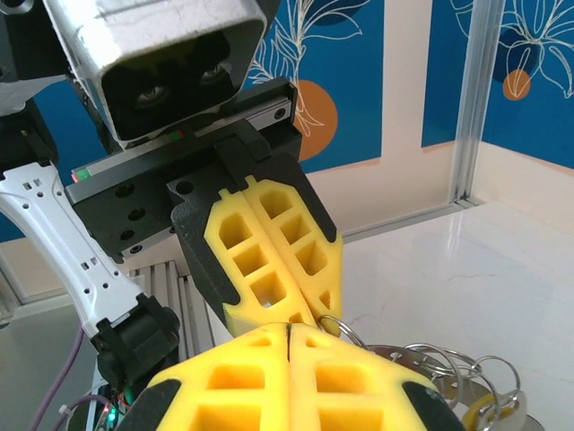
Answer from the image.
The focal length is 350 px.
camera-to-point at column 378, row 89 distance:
72 cm
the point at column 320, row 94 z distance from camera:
68 cm
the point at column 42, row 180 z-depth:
38 cm
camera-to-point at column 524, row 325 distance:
50 cm
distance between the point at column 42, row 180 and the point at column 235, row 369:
41 cm
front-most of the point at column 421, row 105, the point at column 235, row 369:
The point at column 235, row 369
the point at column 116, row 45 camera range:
7 cm
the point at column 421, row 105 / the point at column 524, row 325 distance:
49 cm
